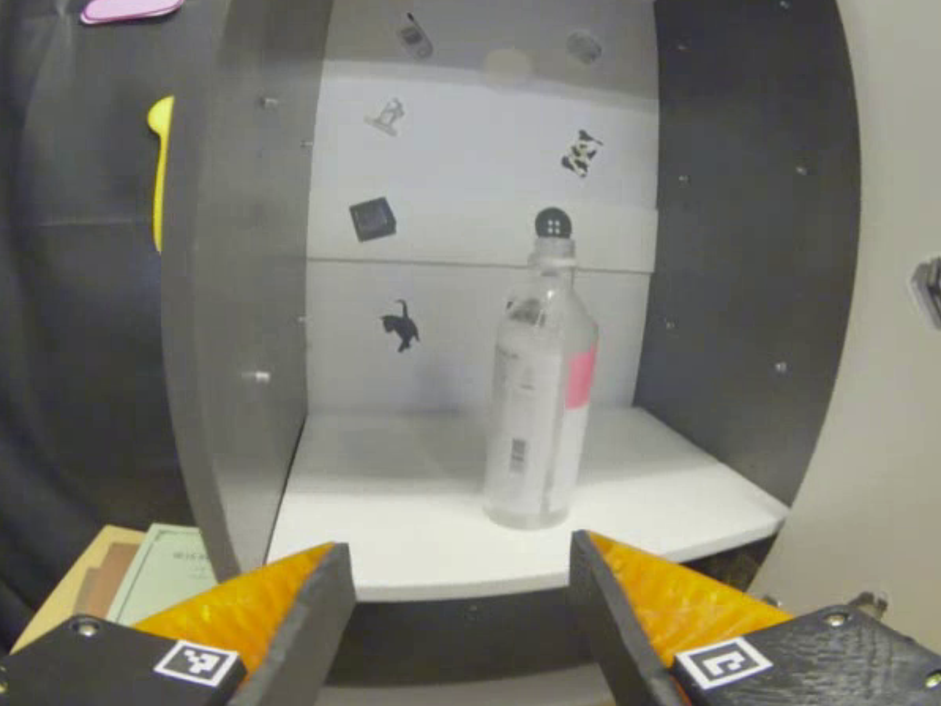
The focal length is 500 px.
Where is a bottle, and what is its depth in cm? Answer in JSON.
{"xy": [539, 394], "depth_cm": 29.5}
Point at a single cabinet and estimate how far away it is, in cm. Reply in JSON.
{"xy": [243, 240], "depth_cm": 23.7}
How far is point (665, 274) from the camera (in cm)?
51.7
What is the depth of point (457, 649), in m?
0.372
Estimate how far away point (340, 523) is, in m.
0.304
